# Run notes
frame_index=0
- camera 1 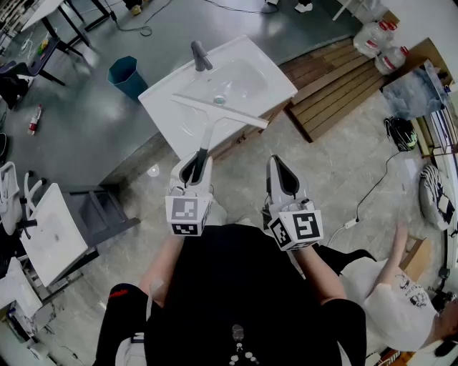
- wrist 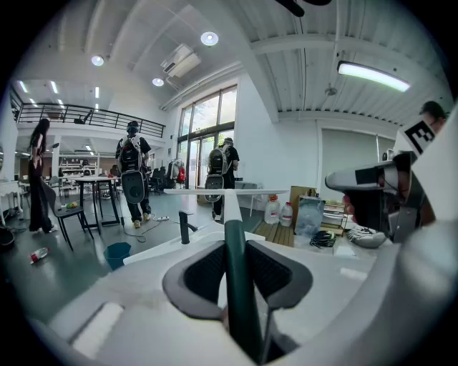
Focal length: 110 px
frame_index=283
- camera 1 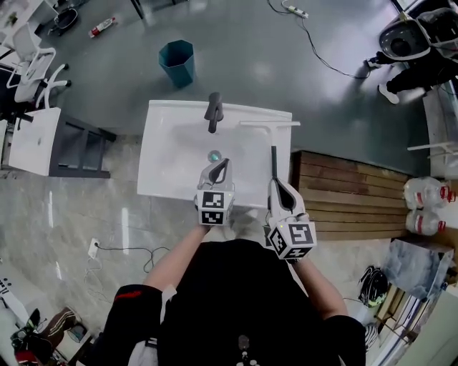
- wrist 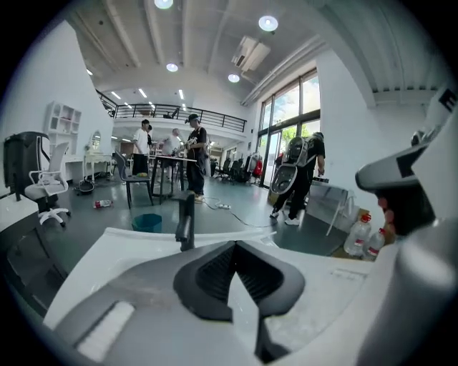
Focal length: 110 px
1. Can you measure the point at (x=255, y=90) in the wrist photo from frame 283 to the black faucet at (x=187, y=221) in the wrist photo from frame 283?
5.90 m
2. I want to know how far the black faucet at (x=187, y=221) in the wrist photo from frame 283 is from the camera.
0.22 m
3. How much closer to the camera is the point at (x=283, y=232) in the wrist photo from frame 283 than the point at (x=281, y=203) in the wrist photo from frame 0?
1.24 m
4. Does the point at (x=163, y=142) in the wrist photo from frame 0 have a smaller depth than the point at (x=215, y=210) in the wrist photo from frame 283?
no
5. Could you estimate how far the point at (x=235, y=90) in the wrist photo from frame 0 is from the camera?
3.20 m
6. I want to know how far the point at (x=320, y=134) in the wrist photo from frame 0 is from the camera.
1.94 m
